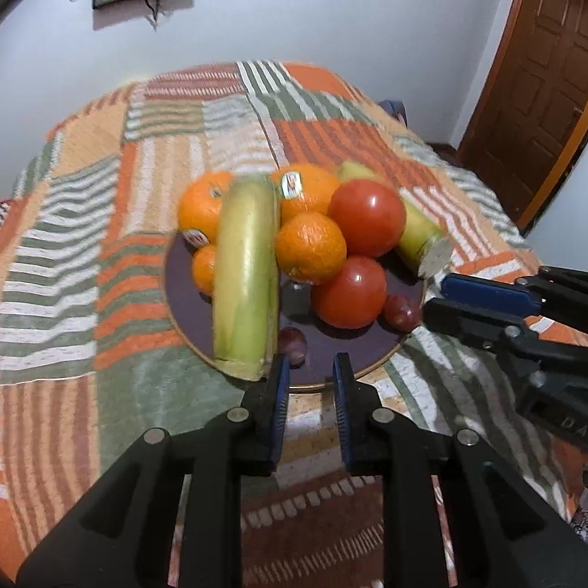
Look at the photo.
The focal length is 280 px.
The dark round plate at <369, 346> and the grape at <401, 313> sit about 1.1 inches from each other.
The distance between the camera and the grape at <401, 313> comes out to 6.5 inches.
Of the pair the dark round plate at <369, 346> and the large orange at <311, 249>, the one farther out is the dark round plate.
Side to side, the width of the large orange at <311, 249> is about 1.4 inches.
